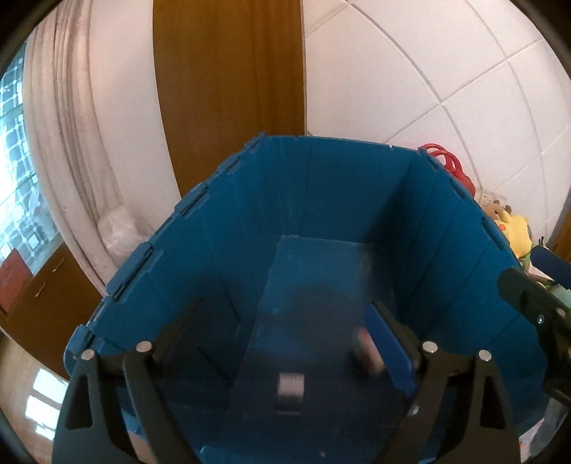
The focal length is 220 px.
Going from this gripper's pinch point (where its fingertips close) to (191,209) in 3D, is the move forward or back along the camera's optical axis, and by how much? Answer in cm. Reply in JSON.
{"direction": "forward", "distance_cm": 10.5}

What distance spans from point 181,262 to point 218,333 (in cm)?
13.8

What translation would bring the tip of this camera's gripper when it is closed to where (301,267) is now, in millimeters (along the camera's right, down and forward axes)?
(40, 33, 425)

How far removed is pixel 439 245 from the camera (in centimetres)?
31.1

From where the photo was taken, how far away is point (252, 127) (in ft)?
1.64

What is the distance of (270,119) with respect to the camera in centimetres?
49.9

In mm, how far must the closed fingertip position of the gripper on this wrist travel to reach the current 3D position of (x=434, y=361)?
91

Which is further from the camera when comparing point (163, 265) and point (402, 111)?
point (402, 111)

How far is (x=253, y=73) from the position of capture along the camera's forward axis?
41.0 cm

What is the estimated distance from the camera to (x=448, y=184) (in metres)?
0.29

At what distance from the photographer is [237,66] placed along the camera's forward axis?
0.40 m

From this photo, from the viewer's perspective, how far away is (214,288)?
0.29 metres

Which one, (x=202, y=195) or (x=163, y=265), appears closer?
(x=163, y=265)

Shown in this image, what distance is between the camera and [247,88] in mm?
434

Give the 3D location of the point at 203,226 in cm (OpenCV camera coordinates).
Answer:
(-10.1, -1.8, 25.6)

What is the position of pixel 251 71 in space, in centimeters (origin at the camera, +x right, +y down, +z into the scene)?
(-8.0, -40.4, 40.4)

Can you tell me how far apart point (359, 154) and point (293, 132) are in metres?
0.18

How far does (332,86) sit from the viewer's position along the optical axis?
0.51 metres

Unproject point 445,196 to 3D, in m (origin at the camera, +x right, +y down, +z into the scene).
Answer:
(0.276, -0.078, 0.300)

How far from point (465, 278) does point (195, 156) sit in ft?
2.27

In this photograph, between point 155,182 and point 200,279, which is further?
point 155,182

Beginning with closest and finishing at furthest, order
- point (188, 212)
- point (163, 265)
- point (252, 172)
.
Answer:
point (163, 265) < point (188, 212) < point (252, 172)

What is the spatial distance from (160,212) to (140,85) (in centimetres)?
63.4

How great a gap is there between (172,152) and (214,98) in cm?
22.5

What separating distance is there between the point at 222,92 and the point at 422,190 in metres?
0.52

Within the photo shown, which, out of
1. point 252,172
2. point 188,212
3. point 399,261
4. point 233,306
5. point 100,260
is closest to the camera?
point 188,212

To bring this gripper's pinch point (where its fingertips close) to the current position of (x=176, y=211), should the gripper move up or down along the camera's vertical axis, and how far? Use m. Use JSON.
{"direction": "up", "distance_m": 0.067}
